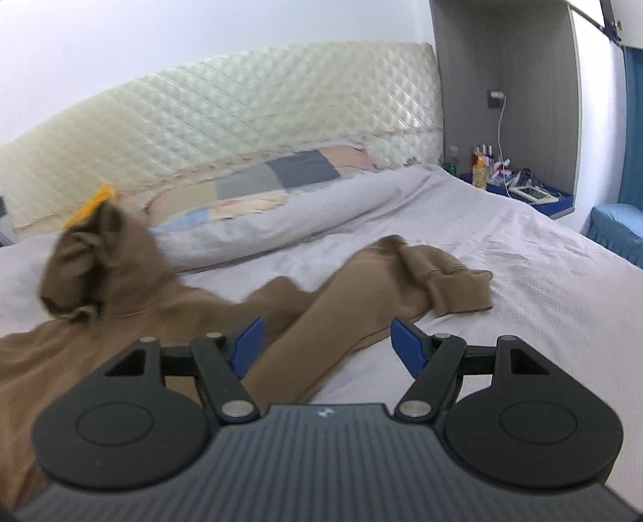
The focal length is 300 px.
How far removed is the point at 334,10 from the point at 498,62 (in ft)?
2.458

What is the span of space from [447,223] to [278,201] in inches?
13.62

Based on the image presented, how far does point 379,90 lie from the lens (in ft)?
2.919

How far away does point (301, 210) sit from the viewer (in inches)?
23.42

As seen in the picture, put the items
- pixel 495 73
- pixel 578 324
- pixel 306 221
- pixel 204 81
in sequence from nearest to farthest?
1. pixel 578 324
2. pixel 306 221
3. pixel 204 81
4. pixel 495 73

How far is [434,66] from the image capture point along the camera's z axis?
0.901m

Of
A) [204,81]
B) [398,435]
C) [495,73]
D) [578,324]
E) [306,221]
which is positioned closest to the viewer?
[398,435]

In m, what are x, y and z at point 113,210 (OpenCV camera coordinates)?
(-0.339, -0.080, 0.398)

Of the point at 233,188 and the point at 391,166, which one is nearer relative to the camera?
the point at 233,188

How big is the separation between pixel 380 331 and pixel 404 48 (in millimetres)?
1015

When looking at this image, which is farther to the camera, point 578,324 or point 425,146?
point 425,146

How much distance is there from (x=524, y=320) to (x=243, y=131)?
2.806ft

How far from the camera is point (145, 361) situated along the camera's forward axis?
2.93 inches

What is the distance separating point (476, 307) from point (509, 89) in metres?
1.206

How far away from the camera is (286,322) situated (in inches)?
13.39

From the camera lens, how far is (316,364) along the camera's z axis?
0.933 feet

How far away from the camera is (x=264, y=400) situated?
242mm

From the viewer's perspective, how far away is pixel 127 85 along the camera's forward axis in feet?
2.174

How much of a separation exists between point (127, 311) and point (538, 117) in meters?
1.491

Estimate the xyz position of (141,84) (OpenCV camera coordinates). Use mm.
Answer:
(-556, -537, 676)

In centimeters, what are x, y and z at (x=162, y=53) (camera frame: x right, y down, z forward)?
(-52.0, -66.6, 69.6)

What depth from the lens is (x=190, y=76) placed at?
0.717m

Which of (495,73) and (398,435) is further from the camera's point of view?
(495,73)
